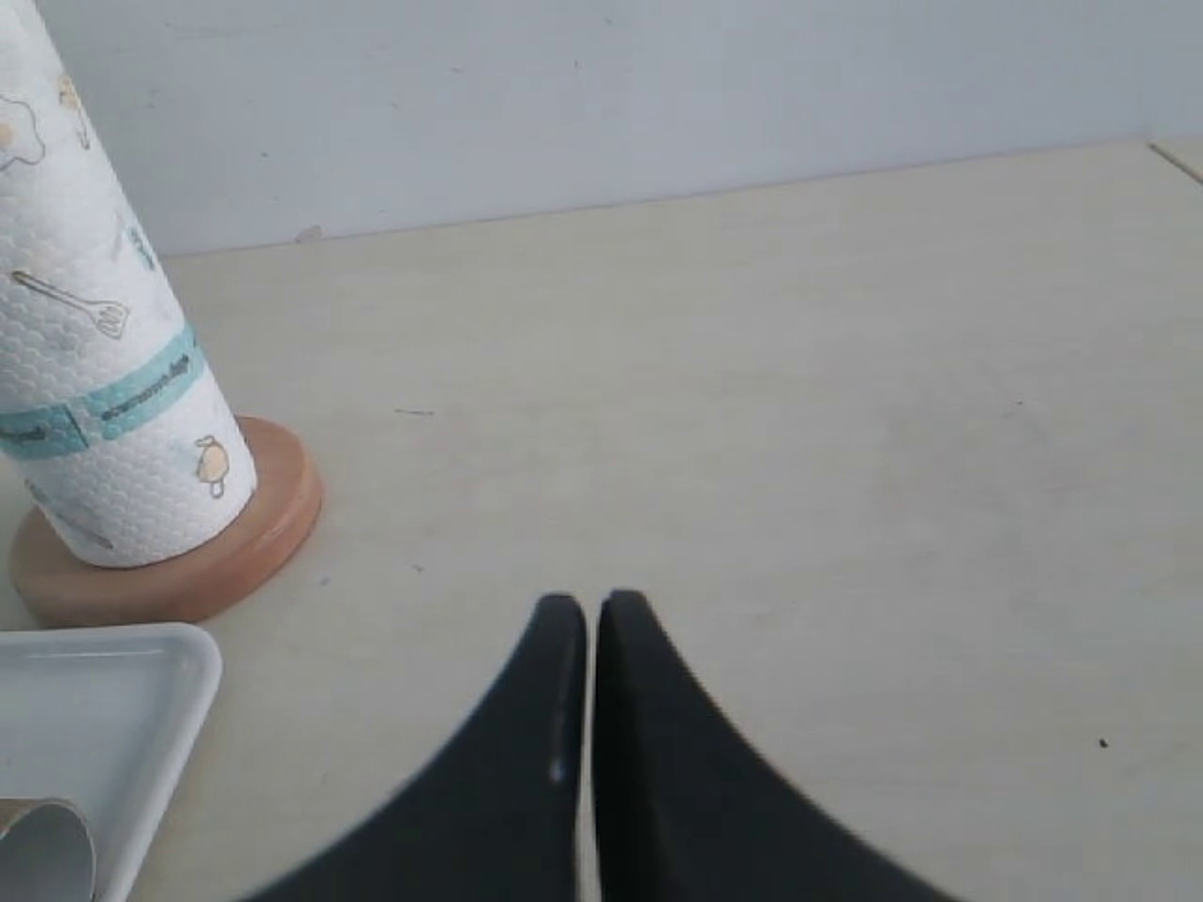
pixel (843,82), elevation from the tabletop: 7 cm
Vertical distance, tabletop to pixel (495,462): 0 cm
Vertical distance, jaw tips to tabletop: 17 cm
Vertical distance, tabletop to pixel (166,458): 7 cm
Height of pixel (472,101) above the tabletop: 9 cm
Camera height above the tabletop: 26 cm
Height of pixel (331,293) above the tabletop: 0 cm
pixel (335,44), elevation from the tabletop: 13 cm
